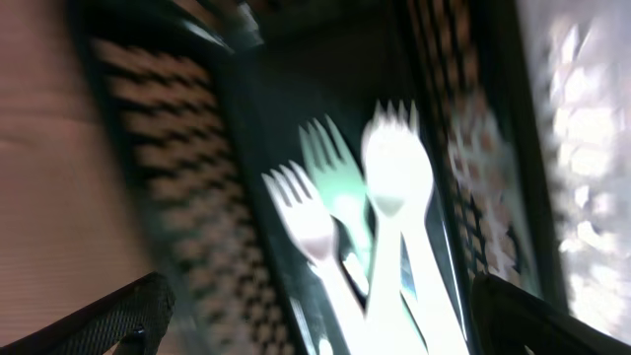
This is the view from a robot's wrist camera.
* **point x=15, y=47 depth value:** 20.5 centimeters
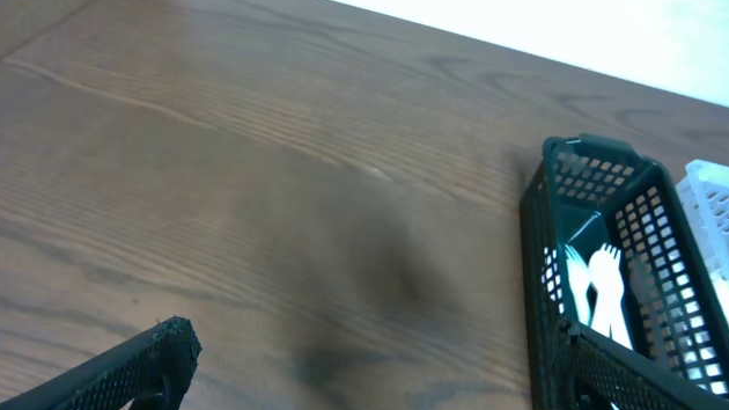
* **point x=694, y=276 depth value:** 31.2 centimeters
